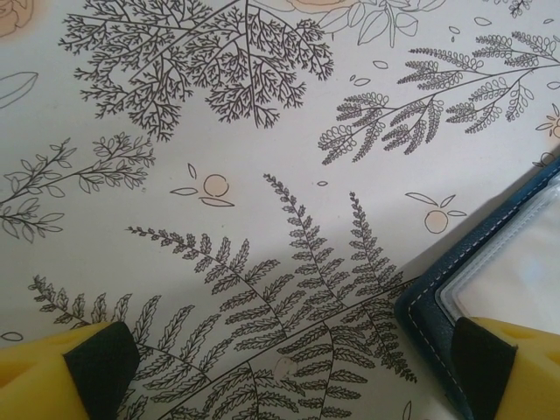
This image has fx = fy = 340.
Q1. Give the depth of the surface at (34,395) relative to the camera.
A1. 6.1 cm.

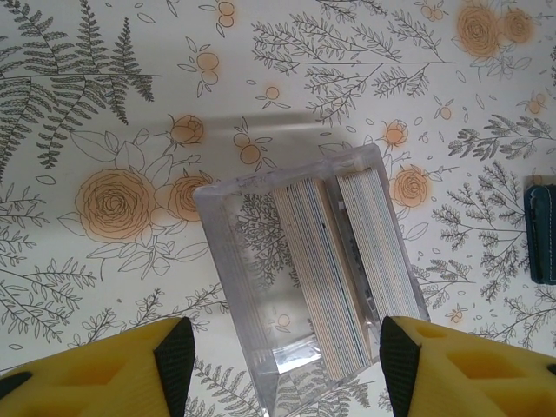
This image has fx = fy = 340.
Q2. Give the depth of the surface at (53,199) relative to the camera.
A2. 17.5 cm.

